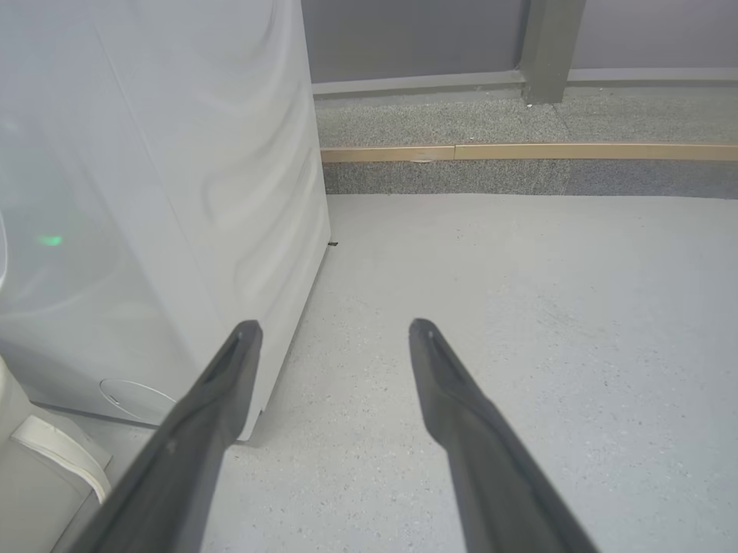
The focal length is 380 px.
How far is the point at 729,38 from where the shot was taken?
875mm

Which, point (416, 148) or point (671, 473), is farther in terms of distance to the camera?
point (416, 148)

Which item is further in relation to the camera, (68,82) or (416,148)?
(416,148)

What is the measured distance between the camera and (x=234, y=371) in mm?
92

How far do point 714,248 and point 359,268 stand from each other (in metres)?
0.627

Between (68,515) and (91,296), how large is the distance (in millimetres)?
290

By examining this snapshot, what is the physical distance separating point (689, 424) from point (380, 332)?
0.390 metres

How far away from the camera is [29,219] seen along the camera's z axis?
0.231m

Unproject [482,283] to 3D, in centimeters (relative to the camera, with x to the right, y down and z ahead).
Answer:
(19.0, 1.2, 65.7)

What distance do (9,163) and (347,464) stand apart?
418 mm

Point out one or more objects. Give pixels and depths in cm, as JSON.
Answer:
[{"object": "floor", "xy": [576, 306], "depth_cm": 61.3}, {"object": "washing machine", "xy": [153, 191], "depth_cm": 25.6}]

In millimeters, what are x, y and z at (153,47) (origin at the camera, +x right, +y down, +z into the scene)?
(-148, -159, 244)

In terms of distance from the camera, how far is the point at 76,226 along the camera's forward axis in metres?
0.229

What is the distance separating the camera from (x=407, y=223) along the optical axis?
797 mm

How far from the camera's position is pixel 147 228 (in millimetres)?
252

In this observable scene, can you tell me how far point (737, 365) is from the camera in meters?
0.518

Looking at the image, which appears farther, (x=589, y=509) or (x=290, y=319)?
(x=290, y=319)

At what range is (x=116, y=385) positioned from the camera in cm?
38.1
